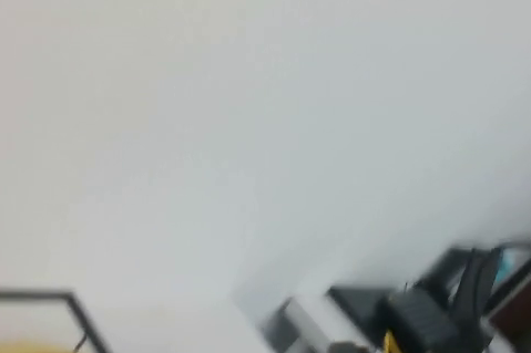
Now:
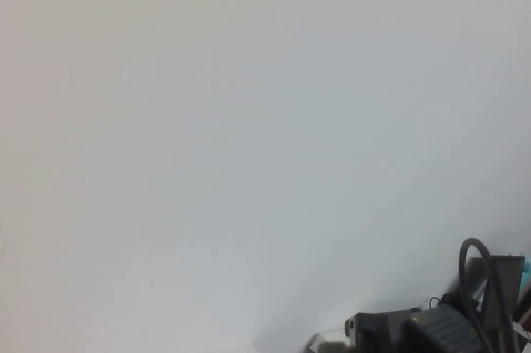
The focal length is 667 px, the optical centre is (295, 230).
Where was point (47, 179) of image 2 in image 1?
[49, 82]
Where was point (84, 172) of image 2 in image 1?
[88, 80]
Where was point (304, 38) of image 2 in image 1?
out of view
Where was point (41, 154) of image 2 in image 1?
[46, 54]
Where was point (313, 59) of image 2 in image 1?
out of view
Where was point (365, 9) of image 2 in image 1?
out of view
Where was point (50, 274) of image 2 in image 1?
[42, 184]
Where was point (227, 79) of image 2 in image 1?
[245, 3]
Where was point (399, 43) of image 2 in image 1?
out of view
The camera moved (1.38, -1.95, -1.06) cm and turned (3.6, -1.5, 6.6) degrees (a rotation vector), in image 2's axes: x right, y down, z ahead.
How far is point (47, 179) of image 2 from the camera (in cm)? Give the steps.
Same point in image 1: (49, 82)
Lens distortion: small
Corrected for the turn = (49, 82) rotated by (-3.6, 1.5, -6.6) degrees = (58, 154)
Parallax in y = 154 - 179 = -25 px
Pixels from centre = 154 - 230 = -76 px
Depth = (focal length × move down - pixels from centre × move ahead) / parallax = (667 × (-1.95) - (-76) × (-1.06)) / (-25) = (-1300.65 - 80.56) / (-25) = -1381.21 / (-25) = 55.2 cm
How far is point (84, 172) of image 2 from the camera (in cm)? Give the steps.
Same point in image 1: (88, 80)
Lens distortion: small
Corrected for the turn = (88, 80) rotated by (-3.6, 1.5, -6.6) degrees = (96, 148)
Parallax in y = 148 - 172 = -24 px
Pixels from centre = 148 - 230 = -82 px
Depth = (focal length × move down - pixels from centre × move ahead) / parallax = (667 × (-1.95) - (-82) × (-1.06)) / (-24) = (-1300.65 - 86.92) / (-24) = -1387.57 / (-24) = 57.8 cm
